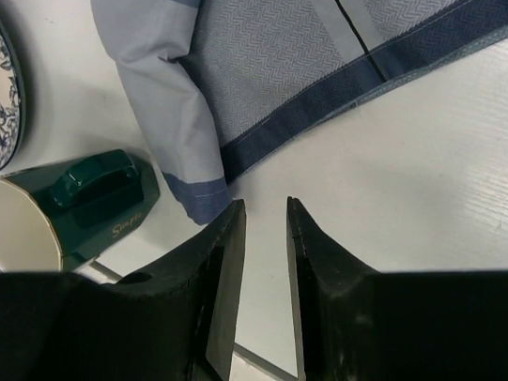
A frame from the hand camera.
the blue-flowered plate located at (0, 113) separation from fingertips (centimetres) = 37
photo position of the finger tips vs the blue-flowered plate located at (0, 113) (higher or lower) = lower
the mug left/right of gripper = left
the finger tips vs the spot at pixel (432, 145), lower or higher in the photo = lower
